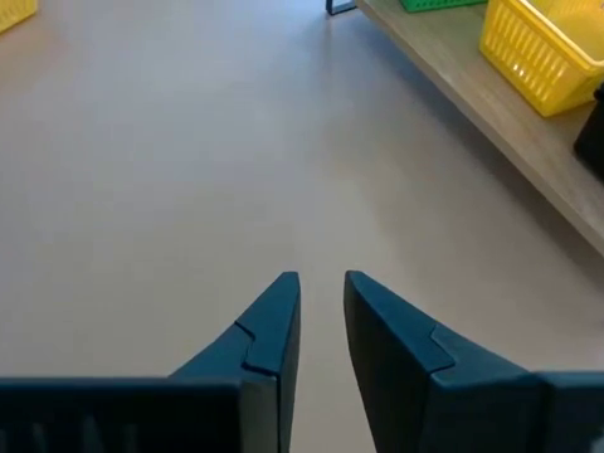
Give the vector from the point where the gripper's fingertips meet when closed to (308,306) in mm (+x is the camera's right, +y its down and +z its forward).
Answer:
(-3, 39, 186)

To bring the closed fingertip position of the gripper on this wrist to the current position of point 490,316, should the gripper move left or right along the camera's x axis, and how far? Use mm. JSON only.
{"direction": "right", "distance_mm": 128}

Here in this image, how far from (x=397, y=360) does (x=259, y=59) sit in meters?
0.40

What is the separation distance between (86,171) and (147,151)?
0.05 m

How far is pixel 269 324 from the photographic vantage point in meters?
0.07

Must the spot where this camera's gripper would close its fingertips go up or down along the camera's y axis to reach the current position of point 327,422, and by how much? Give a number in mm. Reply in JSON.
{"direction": "down", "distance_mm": 106}

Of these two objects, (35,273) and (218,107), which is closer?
(35,273)

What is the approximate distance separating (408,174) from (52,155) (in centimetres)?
31.1

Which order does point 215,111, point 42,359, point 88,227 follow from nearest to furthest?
point 42,359 → point 88,227 → point 215,111

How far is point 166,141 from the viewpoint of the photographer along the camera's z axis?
362 millimetres

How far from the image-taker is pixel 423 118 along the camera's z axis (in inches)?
15.30

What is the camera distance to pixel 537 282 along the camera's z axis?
1.028 feet

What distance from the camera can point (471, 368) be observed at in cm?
6.1

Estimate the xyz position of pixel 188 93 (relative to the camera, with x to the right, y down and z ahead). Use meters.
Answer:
(-0.110, -0.128, 0.392)

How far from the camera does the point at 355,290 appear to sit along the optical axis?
0.10 metres

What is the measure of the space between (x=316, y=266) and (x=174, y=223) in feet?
0.39

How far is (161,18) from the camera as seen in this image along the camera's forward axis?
0.45m

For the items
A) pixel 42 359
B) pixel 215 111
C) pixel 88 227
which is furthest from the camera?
pixel 215 111

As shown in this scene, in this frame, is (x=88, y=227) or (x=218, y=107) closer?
(x=88, y=227)

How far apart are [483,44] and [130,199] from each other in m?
0.33

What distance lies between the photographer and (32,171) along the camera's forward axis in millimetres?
341

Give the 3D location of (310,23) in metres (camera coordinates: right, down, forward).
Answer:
(0.009, -0.226, 0.453)

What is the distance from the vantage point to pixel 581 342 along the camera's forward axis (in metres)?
0.29

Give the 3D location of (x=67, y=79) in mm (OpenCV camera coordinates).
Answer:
(-232, -145, 395)

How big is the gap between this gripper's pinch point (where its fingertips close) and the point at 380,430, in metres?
0.04

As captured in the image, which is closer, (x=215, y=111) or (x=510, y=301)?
(x=510, y=301)

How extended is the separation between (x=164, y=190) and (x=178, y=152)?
0.04m
